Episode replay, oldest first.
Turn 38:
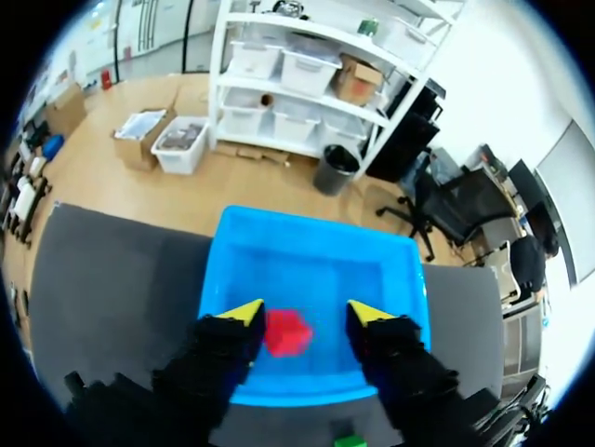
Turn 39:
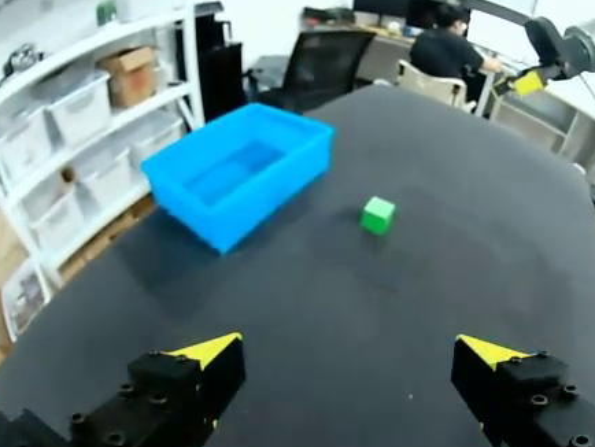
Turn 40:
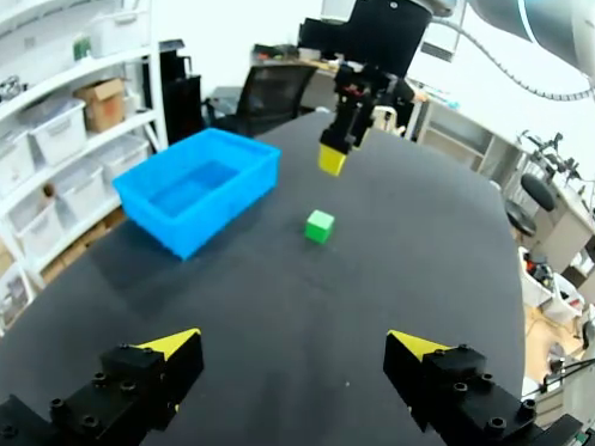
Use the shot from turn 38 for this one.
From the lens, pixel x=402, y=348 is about 2.9in away.
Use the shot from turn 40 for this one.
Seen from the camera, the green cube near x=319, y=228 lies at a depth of 13.6in.
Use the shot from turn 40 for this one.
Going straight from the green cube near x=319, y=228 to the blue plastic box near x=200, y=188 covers 8.8in.
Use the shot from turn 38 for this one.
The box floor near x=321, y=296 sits 8.9in from the camera.
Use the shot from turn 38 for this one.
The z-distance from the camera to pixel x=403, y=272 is 8.8in.
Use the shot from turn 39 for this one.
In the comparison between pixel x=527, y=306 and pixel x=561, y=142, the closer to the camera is pixel x=527, y=306.
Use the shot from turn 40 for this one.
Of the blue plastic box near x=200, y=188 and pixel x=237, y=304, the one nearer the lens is pixel x=237, y=304.
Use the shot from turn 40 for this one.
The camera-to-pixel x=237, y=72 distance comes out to 84.3in.
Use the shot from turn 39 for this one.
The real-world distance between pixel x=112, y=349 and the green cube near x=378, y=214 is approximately 13.3in.
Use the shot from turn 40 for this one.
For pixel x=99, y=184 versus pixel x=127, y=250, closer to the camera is pixel x=127, y=250.
